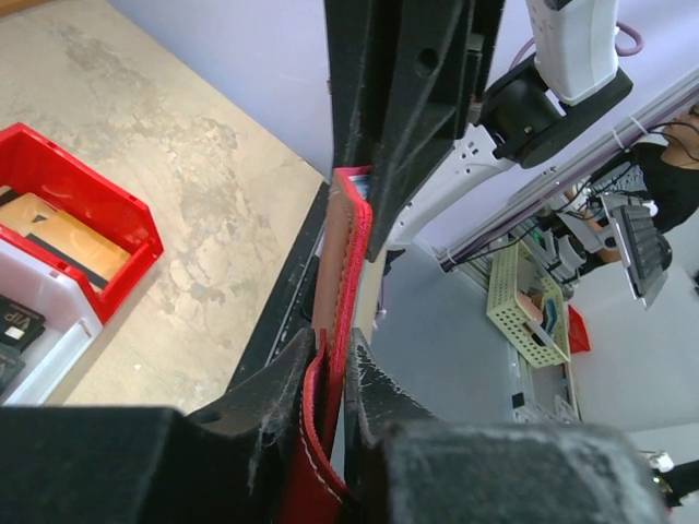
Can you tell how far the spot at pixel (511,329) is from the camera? It's roughly 96.2 centimetres from the lens.
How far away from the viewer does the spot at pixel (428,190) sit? I'd say 52.5 centimetres.
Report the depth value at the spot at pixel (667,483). It's about 85.9 centimetres away.
